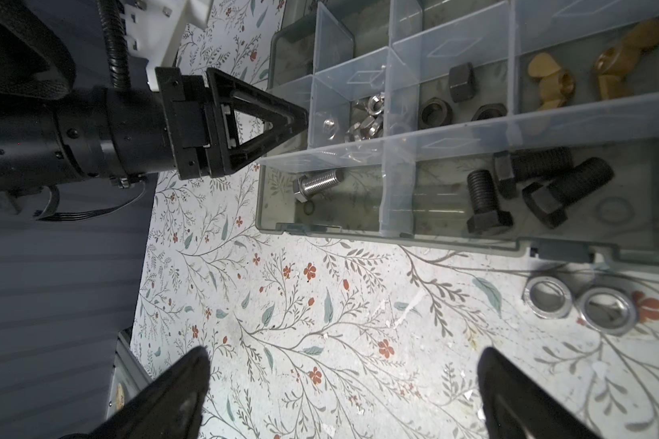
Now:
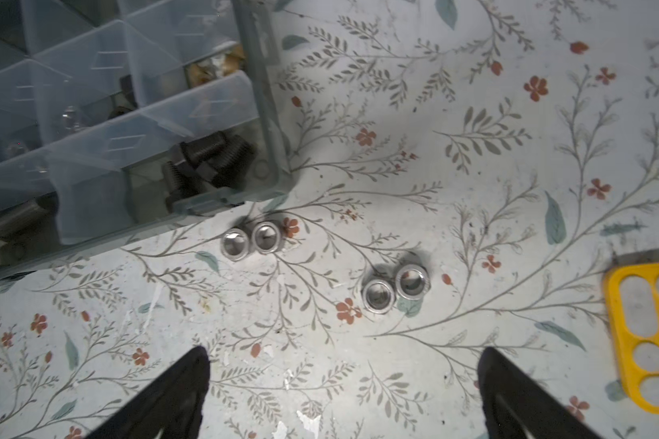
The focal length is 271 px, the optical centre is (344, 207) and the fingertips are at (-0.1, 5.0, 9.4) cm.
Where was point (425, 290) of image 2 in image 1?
out of view
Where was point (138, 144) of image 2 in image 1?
[459, 146]
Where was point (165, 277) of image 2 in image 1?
[430, 287]
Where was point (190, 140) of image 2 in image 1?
[514, 149]
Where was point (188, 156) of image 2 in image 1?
[516, 172]
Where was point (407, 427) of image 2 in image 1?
out of view
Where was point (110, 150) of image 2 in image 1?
[428, 147]
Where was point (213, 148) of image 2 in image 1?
[552, 169]
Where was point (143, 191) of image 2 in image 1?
[430, 191]
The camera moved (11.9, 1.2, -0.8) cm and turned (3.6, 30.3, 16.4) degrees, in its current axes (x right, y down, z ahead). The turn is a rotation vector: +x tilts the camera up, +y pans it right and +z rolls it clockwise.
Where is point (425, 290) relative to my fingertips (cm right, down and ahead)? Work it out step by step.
Match in image 1: out of view, so can't triangulate
Depth: about 18.8 cm
Right of the camera: about 5.7 cm
Down from the camera: about 5.4 cm
Offset = (right, down, depth) - fingertips = (5.7, 5.4, 18.8) - (-0.1, 5.0, 9.4) = (5.8, 0.4, 9.4) cm
Between the fingers? no
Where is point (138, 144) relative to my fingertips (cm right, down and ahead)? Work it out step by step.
Match in image 1: (459, 146)
Lens distortion: small
Corrected for the turn = (459, 146) rotated by (-3.6, -30.3, -16.4) degrees = (293, 159)
Parallax in x = 293 - 138 = 155 px
Pixels from centre = 293 - 344 = -51 px
Depth = (focal length * move right - pixels from centre * move ahead) / parallax = (271 * 11.9 - (-51) * (-0.8)) / 155 = (3224.9 - 40.8) / 155 = 3184.1 / 155 = 20.5 cm
Right of the camera: about -15.6 cm
Down from the camera: about -4.5 cm
Offset = (right, down, depth) - fingertips = (-15.6, -4.5, 20.5) - (-0.1, 5.0, 9.4) = (-15.5, -9.5, 11.1) cm
Between the fingers? no
